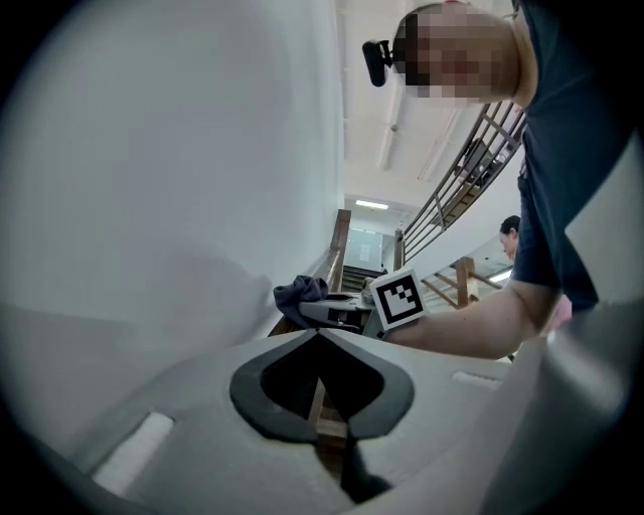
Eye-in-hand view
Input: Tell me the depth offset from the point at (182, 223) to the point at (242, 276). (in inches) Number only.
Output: 3.8
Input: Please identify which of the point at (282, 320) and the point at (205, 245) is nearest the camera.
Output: point at (205, 245)
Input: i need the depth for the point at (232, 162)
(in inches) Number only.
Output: 5.4
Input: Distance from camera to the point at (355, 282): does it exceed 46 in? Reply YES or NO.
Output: YES
